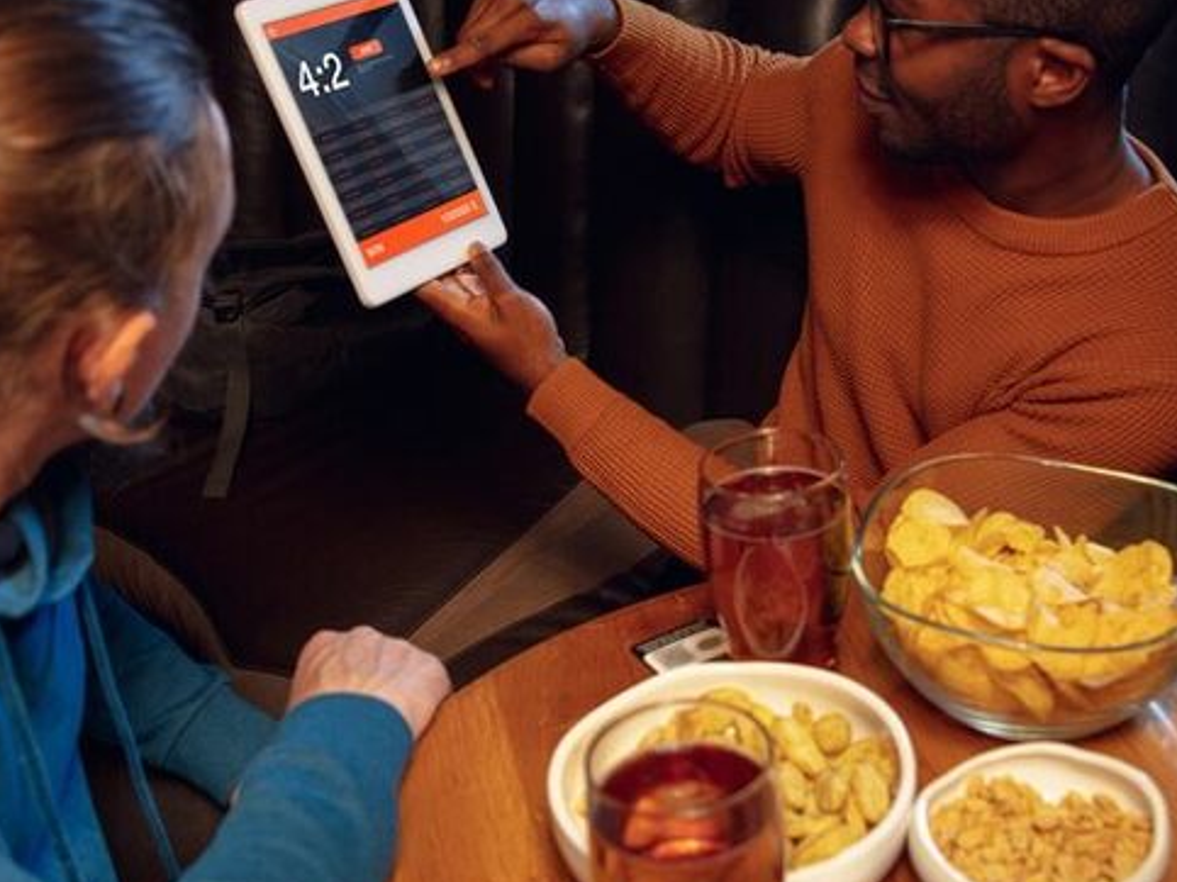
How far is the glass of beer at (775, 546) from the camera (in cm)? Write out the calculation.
Endpoints: (778, 428), (761, 660)
Actual span ≈ 16.8 cm
Span in pixels = √((778 - 761)² + (660 - 428)²) = 233 px
Focal length ≈ 1550 px
Depth = focal length × actual span / span in pixels = 1550 × 16.8 / 233 = 111.8 cm
